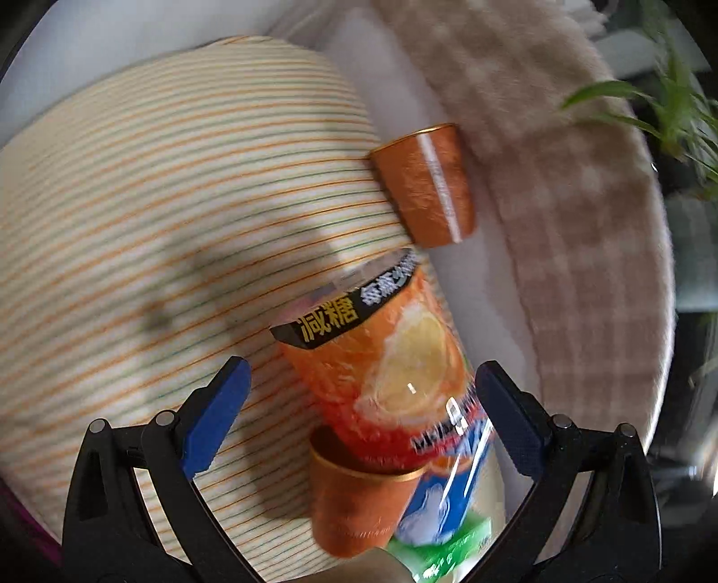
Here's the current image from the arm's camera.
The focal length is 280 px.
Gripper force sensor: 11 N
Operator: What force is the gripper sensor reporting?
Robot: The gripper force sensor is reporting 11 N.
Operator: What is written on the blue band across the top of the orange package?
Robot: The band across the top of the orange package is black, not blue, and it carries Chinese characters including 减糖.
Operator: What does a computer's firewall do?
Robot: A firewall monitors network traffic and blocks connections that its rules don't allow.
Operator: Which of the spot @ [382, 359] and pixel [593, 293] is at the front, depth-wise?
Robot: The spot @ [382, 359]
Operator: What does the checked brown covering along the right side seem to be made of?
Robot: Woven fabric
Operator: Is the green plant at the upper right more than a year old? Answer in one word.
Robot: Unknown
